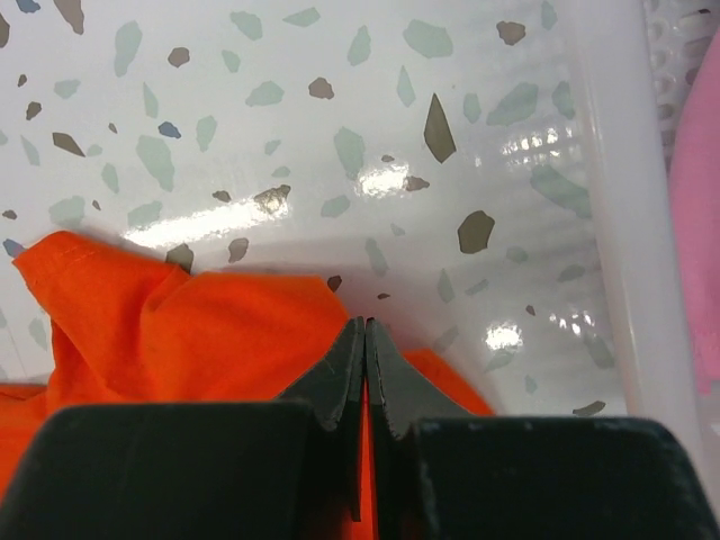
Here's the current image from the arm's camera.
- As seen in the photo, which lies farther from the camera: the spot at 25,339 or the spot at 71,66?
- the spot at 25,339
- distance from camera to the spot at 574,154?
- about 7.0 in
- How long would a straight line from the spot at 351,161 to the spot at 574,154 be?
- about 3.6 in
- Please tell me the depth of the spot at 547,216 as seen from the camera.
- about 7.2 in
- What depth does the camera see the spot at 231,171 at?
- about 7.9 in
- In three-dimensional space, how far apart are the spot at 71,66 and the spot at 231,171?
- about 3.5 in
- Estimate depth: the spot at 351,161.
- about 7.5 in
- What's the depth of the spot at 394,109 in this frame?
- about 7.2 in
